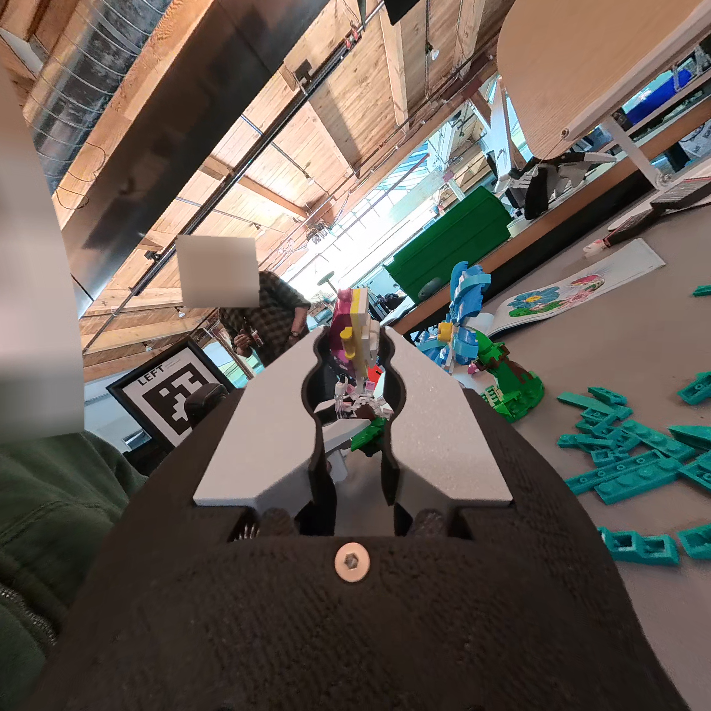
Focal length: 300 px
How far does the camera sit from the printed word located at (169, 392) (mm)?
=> About 845 mm
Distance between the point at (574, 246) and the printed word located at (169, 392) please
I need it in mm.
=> About 1020 mm
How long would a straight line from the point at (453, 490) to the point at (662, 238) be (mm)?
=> About 439 mm
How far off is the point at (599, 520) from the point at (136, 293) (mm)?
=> About 4984 mm
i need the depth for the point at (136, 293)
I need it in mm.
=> About 3983 mm
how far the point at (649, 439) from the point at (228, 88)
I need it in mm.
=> About 2649 mm
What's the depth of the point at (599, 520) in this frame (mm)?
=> About 126 mm
